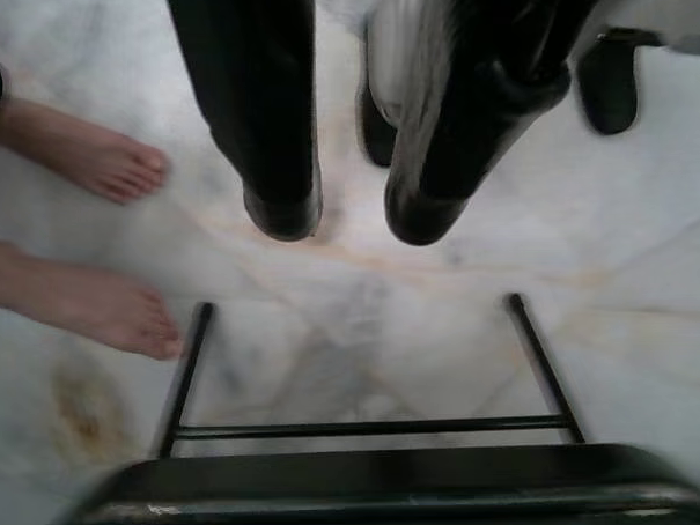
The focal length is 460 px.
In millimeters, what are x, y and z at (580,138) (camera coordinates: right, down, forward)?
(297, -161, 600)

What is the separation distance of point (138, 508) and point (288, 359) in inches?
17.39

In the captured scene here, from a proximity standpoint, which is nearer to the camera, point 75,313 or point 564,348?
point 75,313

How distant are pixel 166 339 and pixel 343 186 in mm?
296

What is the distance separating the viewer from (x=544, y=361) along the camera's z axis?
538 mm

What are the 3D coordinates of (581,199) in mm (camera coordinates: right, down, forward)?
(305, -83, 612)

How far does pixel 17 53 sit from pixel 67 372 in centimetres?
44.4

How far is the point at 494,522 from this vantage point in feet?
0.66

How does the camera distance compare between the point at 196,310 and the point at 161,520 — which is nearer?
the point at 161,520

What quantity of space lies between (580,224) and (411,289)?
0.24m

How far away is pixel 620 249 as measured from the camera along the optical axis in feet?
2.03

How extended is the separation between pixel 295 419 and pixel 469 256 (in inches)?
13.04

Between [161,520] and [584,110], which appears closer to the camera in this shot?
[161,520]

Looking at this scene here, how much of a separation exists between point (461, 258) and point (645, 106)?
29.9 centimetres

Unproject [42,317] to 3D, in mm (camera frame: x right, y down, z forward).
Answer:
(-331, 59, 490)

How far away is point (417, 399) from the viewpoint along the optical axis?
2.130 ft

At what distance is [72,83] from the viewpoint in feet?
2.02

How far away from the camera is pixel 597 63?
0.59m

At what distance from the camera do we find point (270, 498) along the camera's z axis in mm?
202

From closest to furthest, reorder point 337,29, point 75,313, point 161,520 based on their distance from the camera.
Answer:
point 161,520
point 75,313
point 337,29

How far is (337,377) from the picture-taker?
0.64 meters

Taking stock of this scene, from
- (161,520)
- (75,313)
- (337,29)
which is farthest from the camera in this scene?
(337,29)

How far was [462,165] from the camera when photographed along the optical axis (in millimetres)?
71
